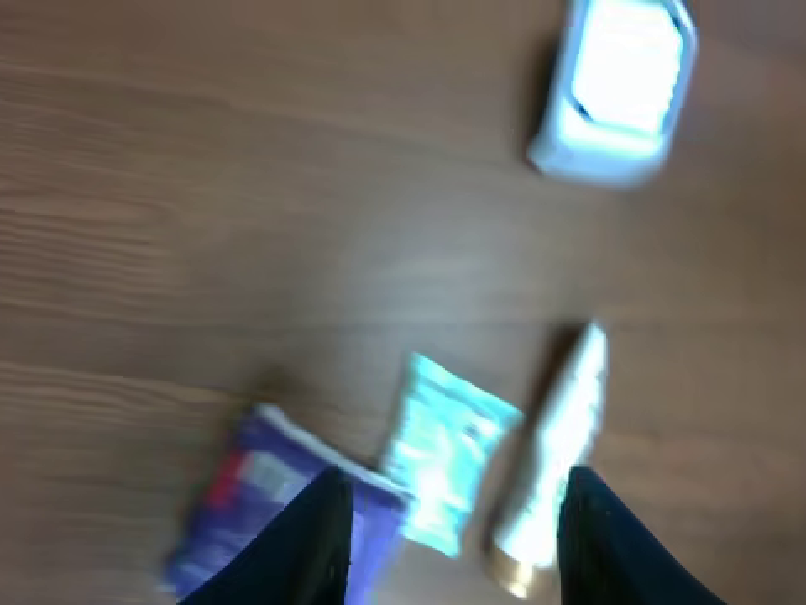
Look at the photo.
> In the wrist camera image, does the packet seen at <457, 420> need to be moved right or left to be at the purple pack seen at <279, 456>?
left
> Is it true that advancing the gripper 40 cm would make its fingertips overshoot the packet seen at <457, 420>?
yes
